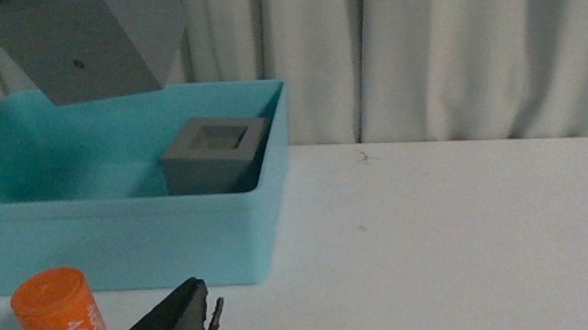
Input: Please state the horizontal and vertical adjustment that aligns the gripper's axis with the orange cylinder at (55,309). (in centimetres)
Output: Move the gripper 20.7 centimetres left and 18.7 centimetres down.
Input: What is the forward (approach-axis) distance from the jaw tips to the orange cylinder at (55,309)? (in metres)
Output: Close to 0.175 metres.
